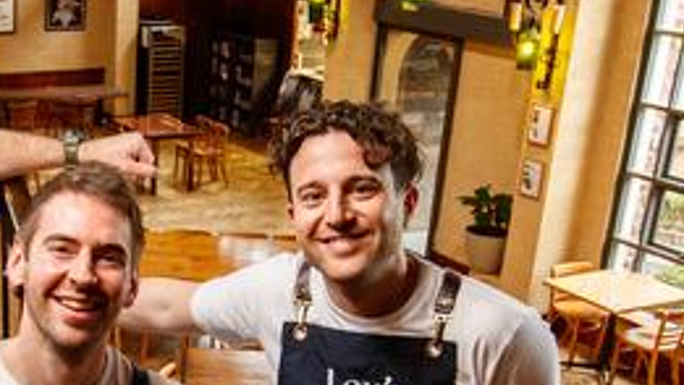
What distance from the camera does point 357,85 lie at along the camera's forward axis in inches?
400

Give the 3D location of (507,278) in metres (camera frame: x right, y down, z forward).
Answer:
(1.43, 0.78, 9.07)

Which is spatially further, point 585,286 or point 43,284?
point 585,286

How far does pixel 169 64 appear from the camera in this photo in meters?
14.4

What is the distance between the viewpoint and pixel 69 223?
4.83ft

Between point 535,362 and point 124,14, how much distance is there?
1239 centimetres

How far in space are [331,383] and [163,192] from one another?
10.3 meters

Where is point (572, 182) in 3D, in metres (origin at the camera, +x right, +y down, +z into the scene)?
(1.89, -0.08, 8.68)

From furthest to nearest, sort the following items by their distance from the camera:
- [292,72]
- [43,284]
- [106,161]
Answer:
[292,72], [106,161], [43,284]

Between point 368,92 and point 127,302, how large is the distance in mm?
8789

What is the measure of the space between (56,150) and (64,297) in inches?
26.5

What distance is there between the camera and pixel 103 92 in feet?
42.2

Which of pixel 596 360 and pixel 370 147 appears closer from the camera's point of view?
pixel 370 147

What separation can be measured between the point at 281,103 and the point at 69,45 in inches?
117

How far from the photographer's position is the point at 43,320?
4.72 feet

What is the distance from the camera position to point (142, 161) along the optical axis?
6.46 ft

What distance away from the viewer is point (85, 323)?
1432 millimetres

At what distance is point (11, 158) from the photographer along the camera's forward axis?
2073mm

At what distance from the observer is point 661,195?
8.40 m

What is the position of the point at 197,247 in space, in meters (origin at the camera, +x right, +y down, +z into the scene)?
(-1.13, 0.43, 7.64)

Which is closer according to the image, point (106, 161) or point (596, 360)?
point (106, 161)

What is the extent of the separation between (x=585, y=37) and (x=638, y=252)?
1.83 meters

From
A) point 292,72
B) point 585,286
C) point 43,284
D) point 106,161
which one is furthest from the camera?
point 292,72
